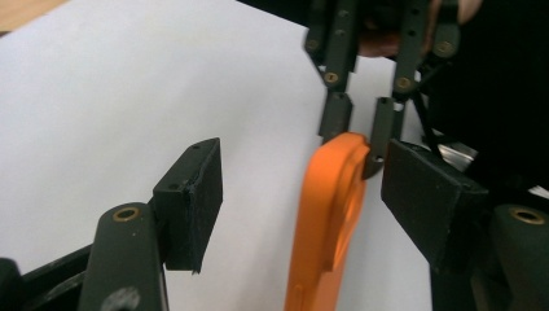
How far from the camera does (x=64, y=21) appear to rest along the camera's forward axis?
34.4 centimetres

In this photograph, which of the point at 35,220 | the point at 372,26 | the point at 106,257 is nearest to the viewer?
the point at 106,257

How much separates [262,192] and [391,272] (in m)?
0.139

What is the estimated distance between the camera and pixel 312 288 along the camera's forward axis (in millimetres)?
104

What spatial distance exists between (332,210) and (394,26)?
0.128 m

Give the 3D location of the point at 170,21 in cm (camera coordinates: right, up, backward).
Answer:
(-14.7, 18.9, -39.4)

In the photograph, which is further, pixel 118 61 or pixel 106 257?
pixel 118 61

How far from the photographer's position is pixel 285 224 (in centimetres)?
25.7

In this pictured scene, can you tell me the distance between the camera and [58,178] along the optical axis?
234 millimetres

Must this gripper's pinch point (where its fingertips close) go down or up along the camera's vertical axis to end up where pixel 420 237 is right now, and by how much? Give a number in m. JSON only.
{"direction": "down", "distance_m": 0.022}

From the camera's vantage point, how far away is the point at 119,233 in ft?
0.199

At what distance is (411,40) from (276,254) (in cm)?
18.7

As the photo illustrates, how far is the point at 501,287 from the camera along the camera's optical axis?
61 millimetres

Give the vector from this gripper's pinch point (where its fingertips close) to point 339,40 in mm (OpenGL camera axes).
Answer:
(23, 60, -31)

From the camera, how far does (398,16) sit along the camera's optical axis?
0.511ft

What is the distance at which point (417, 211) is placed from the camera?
83mm

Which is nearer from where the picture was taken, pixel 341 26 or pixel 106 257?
pixel 106 257

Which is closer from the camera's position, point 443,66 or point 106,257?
point 106,257

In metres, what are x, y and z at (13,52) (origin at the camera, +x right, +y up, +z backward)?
(-0.279, 0.110, -0.299)

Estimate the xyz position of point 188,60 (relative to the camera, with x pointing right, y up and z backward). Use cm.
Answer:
(-11.0, 12.1, -35.6)

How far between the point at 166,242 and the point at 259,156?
0.741 ft

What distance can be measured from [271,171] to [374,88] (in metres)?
0.223

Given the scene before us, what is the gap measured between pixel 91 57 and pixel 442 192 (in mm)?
376

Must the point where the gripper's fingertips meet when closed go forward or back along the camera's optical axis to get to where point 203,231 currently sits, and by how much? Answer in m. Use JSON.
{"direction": "back", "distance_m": 0.029}

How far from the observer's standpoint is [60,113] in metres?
0.270

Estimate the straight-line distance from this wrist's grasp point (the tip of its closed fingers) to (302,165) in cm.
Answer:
19.0

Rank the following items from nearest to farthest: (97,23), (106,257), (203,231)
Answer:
(106,257) < (203,231) < (97,23)
